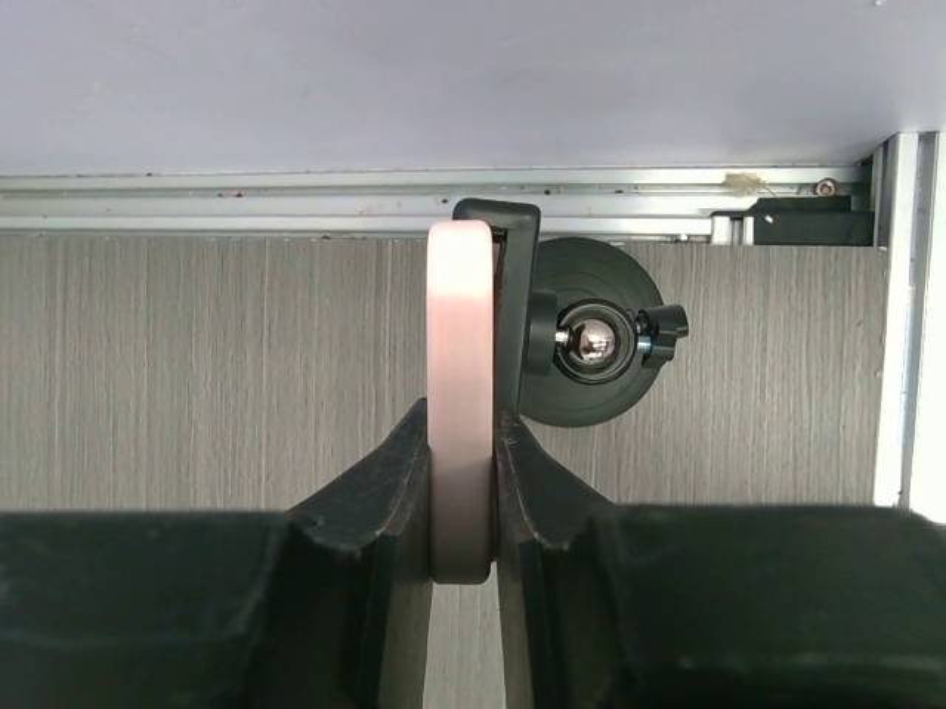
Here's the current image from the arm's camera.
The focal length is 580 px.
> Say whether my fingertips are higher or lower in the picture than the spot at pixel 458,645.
higher
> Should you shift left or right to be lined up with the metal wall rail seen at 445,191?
left
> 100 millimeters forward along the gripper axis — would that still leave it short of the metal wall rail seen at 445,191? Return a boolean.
true
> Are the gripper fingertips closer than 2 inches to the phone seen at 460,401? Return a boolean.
true
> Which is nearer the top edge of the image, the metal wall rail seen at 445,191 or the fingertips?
the metal wall rail seen at 445,191
